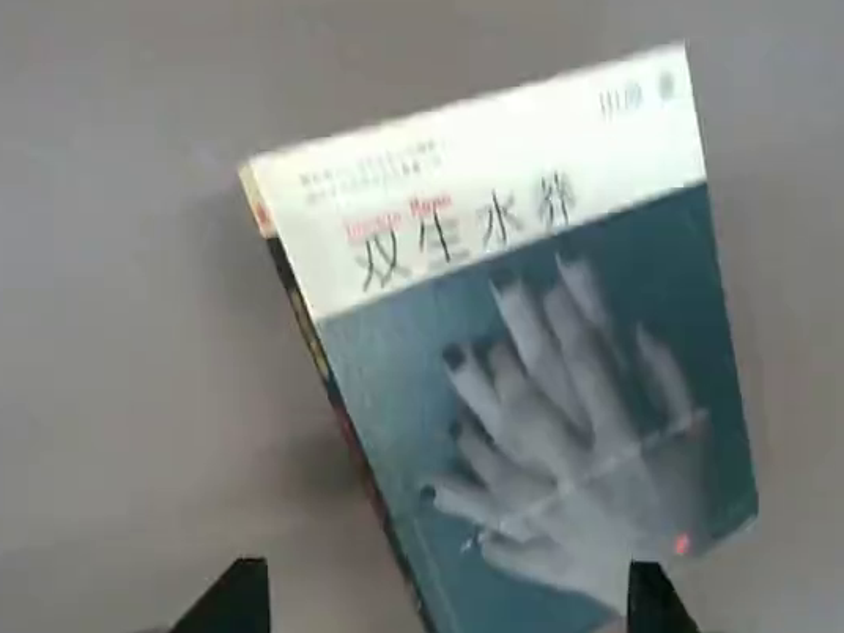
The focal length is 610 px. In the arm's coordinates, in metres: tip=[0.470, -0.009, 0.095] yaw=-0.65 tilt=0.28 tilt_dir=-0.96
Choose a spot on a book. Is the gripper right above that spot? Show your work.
Book: at (498, 265)
Spot straight below the gripper: (418, 487)
Gap right in the picture ~ 0.032 m
Gap up in the picture ~ 0.074 m
Picture right, in the arm's axes = (cos(yaw), sin(yaw)) = (cos(-0.65), sin(-0.65)) = (0.796, -0.605)
Picture up, in the arm's axes = (-sin(yaw), cos(yaw)) = (0.605, 0.796)
Move = gap right * picture right + gap up * picture up = 0.032 * (0.796, -0.605) + 0.074 * (0.605, 0.796) = (0.070, 0.040) m
New position = tip + move = (0.470, -0.009) + (0.070, 0.040) = (0.540, 0.031) m
Distance to move = sqrt(0.070**2 + 0.040**2) = 0.081 m
Lined up (within 0.02 m)? 0.081 >= 0.02, so no
